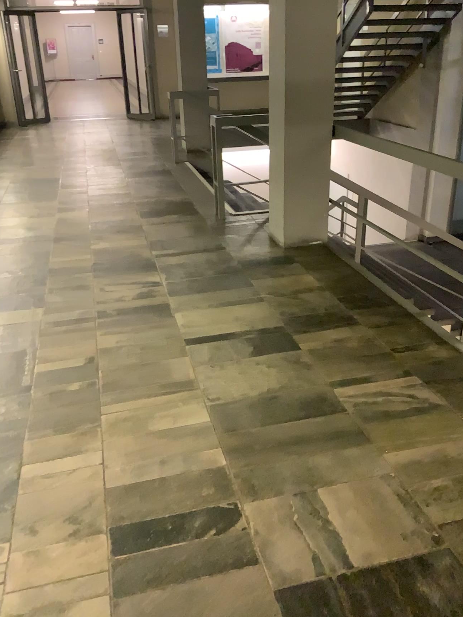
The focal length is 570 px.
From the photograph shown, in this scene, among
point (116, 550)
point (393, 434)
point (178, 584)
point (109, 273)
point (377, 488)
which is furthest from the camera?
point (109, 273)

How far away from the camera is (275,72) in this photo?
3959mm

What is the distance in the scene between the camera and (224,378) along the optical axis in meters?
2.74

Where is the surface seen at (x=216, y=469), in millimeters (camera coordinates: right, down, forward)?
(-56, 601, 2154)

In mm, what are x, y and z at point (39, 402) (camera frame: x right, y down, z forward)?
(-866, 424, 2601)

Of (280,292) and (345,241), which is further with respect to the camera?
(345,241)

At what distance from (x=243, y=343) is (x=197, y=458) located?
0.94 m

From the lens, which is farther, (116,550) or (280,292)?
(280,292)

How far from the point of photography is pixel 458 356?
2851mm

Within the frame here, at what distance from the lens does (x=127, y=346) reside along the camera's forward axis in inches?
120

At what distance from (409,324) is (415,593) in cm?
175

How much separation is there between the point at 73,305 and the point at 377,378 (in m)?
1.89

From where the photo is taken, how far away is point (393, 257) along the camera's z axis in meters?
3.69

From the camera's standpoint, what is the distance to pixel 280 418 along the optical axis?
244 cm

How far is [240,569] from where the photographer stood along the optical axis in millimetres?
1747

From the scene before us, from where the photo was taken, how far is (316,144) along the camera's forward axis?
4.20 meters

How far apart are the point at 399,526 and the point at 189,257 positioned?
2774 millimetres

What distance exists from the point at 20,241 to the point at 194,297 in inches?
75.5

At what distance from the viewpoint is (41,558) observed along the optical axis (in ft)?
5.94

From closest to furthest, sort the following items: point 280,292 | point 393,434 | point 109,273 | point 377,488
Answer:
point 377,488 → point 393,434 → point 280,292 → point 109,273

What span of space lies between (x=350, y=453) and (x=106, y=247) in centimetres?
292

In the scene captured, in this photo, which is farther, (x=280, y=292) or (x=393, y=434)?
(x=280, y=292)

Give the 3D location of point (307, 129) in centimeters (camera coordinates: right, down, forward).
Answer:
(56, -131, 413)
